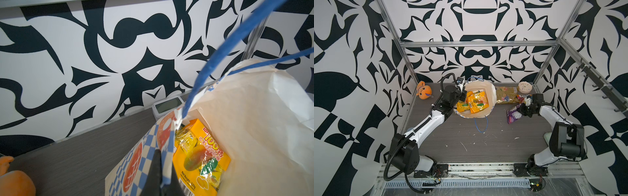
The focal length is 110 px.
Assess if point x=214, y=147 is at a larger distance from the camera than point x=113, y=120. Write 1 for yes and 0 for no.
0
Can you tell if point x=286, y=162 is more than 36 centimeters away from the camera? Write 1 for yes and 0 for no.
0
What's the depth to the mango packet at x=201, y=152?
Its depth is about 25.4 centimeters.
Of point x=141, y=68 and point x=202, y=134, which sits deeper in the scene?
Point x=141, y=68 is further away.
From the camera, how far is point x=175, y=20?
I'd estimate 40.8 centimeters.
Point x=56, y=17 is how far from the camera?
Approximately 27.6 centimeters.
